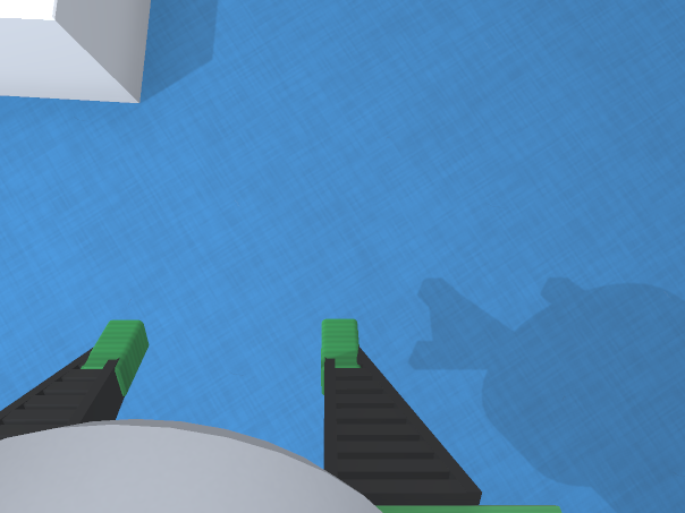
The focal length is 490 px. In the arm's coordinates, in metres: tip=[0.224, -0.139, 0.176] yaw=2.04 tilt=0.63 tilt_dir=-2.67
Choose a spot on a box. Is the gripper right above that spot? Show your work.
Box: pixel (53, 33)
Where the gripper would land, going straight down: (289, 309)
Offset right in the picture ~ -0.101 m
Offset up in the picture ~ 0.131 m
Picture right, in the arm's axes = (cos(yaw), sin(yaw)) = (cos(2.04), sin(2.04)) = (-0.452, 0.892)
Picture up, in the arm's axes = (-sin(yaw), cos(yaw)) = (-0.892, -0.452)
Move = offset right * picture right + offset up * picture up = -0.101 * (-0.452, 0.892) + 0.131 * (-0.892, -0.452) = (-0.071, -0.149) m
New position = tip + move = (0.224, -0.139) + (-0.071, -0.149) = (0.153, -0.288) m
Distance to move = sqrt((-0.071)**2 + (-0.149)**2) = 0.165 m
Lined up (within 0.02 m)? 0.165 >= 0.02, so no
